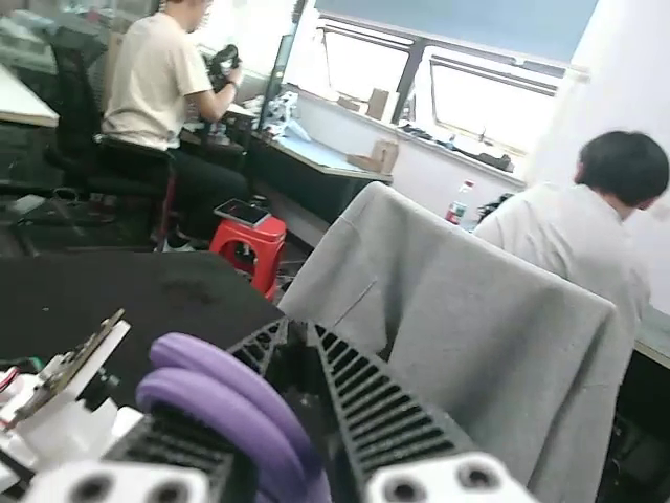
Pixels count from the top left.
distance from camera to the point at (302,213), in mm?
about 2664 millimeters
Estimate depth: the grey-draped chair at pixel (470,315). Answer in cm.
about 76.2 centimeters
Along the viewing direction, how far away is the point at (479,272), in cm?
about 75.2 centimeters
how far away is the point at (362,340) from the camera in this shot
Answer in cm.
about 88.8 centimeters
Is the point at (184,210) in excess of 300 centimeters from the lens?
no
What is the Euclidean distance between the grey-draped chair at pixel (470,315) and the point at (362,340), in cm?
about 21.7 centimeters
